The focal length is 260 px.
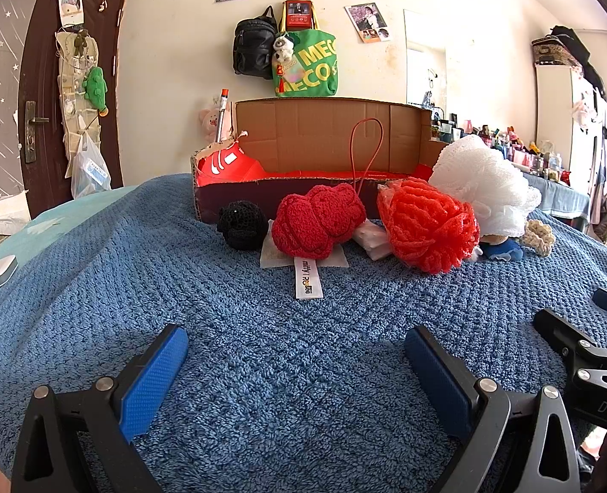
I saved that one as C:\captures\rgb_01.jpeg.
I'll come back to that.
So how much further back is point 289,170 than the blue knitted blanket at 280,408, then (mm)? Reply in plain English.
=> In this image, point 289,170 is behind the blue knitted blanket at 280,408 by roughly 390 mm.
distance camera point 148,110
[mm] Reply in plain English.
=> In camera coordinates, point 148,110 has a depth of 1184 mm.
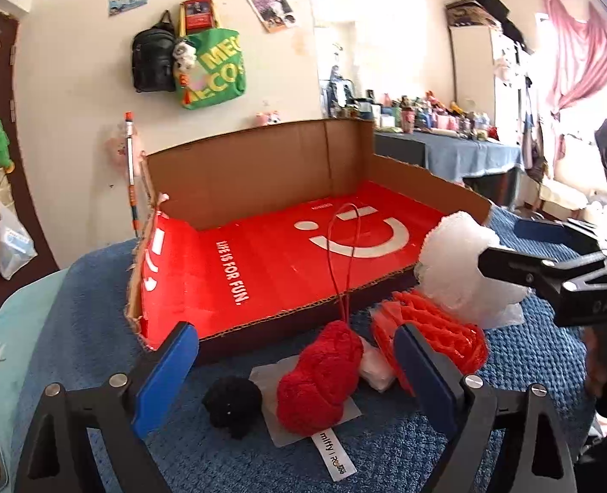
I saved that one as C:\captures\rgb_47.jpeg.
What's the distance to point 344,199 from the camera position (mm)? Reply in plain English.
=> The depth of point 344,199 is 448 mm.
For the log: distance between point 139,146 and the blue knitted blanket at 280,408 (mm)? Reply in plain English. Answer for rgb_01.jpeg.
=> Straight-line distance, point 139,146 to the blue knitted blanket at 280,408: 1665 mm.
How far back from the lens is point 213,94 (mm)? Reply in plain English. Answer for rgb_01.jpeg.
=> The distance from the camera to point 213,94 is 1202 mm.
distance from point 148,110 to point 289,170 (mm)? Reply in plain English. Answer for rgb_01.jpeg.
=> The straight-line distance between point 148,110 and point 289,170 is 1300 mm.
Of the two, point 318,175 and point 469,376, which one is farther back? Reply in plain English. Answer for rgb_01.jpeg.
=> As for point 318,175 and point 469,376, the farther away is point 318,175.
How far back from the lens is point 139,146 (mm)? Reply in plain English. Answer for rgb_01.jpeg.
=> The range from the camera to point 139,146 is 1266 mm.
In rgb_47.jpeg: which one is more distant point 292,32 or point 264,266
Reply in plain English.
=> Of point 292,32 and point 264,266, the one with the larger depth is point 292,32.
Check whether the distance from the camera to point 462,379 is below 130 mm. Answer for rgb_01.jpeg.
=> yes
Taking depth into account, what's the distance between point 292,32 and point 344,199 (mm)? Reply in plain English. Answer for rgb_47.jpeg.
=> The real-world distance between point 292,32 and point 344,199 is approximately 1275 mm.
